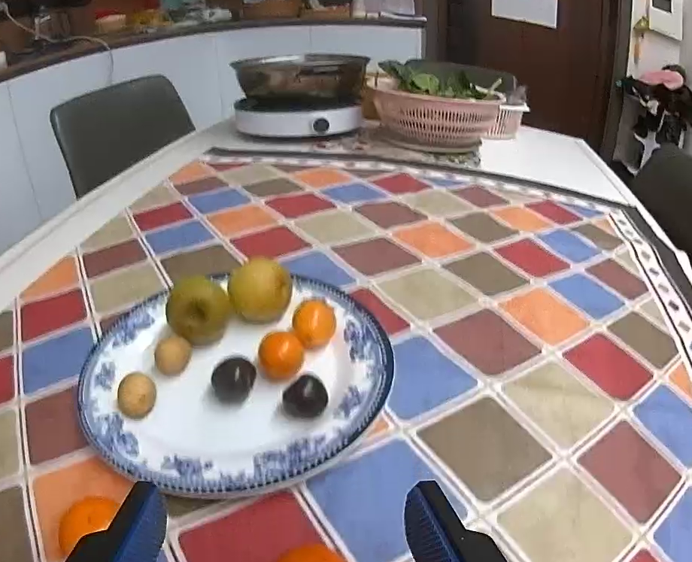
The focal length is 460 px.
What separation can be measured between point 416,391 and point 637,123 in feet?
7.03

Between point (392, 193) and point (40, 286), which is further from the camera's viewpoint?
point (392, 193)

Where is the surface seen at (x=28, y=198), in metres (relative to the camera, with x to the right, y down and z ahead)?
(-0.815, -0.257, 1.006)

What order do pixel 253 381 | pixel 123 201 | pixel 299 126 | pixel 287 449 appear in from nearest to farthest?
1. pixel 287 449
2. pixel 253 381
3. pixel 123 201
4. pixel 299 126

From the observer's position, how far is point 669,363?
1.113 ft

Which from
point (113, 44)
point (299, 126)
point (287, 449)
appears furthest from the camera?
point (113, 44)

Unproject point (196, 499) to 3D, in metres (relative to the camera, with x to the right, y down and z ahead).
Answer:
(-0.080, 0.118, 0.223)

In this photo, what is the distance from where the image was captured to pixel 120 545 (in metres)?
0.08

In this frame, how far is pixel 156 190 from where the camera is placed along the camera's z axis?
62.3cm

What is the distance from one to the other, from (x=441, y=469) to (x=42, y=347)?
1.076ft

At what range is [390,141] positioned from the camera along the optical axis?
0.81 metres

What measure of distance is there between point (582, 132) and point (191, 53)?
1900 mm

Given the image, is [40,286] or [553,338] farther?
[40,286]

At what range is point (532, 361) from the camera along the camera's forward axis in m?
0.33

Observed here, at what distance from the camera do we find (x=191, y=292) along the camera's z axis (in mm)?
315

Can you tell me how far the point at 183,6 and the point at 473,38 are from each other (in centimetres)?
143.7

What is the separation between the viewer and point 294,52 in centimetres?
184.2

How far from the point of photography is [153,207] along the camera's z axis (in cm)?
57.4

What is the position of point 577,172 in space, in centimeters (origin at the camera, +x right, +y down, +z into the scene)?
(43.8, -21.9, 78.9)

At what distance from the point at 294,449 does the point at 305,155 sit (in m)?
0.58

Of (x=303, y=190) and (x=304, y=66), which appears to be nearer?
(x=303, y=190)

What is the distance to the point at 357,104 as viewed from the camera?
32.75 inches

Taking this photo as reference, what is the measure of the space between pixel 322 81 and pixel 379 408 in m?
0.64
